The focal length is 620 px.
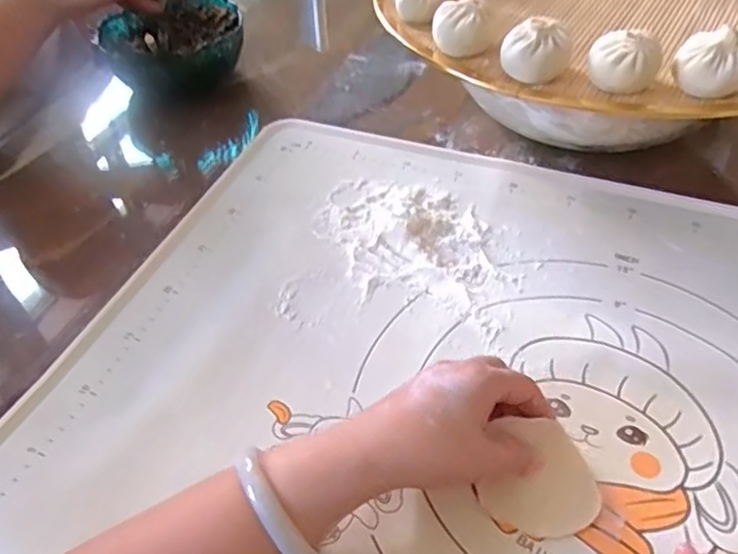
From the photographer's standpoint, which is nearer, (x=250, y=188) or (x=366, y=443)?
(x=366, y=443)

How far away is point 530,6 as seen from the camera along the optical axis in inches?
20.32

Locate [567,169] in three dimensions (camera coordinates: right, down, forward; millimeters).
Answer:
(178, -96, 566)

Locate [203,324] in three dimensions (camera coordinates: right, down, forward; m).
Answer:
(-0.123, 0.035, 0.452)

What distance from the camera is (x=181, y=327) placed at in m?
0.45

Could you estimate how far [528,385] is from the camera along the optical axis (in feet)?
1.16

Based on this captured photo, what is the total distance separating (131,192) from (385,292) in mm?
267

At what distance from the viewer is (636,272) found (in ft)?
1.57

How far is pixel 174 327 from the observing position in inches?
17.89

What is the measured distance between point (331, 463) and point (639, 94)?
32.2cm

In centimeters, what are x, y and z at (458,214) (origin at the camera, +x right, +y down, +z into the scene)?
(7.5, -5.3, 52.5)

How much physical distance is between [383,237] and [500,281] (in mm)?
100

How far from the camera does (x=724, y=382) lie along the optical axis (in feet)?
1.33

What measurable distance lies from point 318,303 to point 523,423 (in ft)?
0.57

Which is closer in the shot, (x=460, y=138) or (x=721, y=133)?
(x=460, y=138)

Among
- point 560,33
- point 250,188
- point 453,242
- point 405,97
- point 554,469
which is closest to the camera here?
point 554,469

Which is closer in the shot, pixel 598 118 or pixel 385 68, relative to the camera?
pixel 598 118

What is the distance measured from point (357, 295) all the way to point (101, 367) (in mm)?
191

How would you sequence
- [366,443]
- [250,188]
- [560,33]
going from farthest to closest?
[250,188] > [560,33] > [366,443]

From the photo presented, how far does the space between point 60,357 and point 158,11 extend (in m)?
0.41

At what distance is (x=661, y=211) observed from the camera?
52.0 cm

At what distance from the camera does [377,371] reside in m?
0.42

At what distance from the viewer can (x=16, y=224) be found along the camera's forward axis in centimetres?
56.8
